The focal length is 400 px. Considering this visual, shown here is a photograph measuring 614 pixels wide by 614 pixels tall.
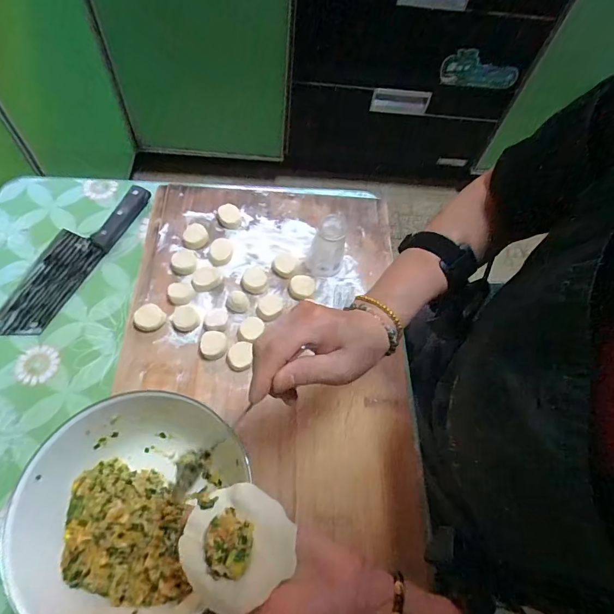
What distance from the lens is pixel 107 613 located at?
1.135ft

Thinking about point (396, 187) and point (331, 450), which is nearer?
point (331, 450)

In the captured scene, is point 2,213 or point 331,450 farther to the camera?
point 2,213

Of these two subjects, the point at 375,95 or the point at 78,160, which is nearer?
the point at 375,95

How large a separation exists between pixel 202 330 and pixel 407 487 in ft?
1.010

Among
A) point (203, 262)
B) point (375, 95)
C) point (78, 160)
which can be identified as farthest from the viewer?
point (78, 160)

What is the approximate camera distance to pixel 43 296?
1.760 feet

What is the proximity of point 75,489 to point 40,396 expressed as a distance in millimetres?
144

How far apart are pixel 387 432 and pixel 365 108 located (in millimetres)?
947

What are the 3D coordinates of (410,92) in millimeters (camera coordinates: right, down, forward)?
(274, -565, 1061)

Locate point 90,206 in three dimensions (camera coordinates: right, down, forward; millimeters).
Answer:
(-332, -154, 615)

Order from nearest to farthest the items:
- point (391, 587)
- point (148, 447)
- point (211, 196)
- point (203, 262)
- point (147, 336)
point (391, 587), point (148, 447), point (147, 336), point (203, 262), point (211, 196)

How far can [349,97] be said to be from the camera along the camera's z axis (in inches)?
42.37

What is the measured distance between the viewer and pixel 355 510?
440 mm

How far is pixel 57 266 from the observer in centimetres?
55.6

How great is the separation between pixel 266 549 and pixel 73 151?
1295 mm

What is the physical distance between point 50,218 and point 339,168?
3.147 feet

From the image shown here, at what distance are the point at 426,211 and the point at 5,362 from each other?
1187 millimetres

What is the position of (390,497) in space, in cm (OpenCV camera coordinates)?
(9.5, 21.6, 45.6)

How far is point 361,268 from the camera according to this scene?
0.582 m

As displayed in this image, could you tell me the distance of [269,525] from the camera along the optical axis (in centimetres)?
32.4

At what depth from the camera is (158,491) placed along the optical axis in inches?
16.63

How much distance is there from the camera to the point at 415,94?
1067mm
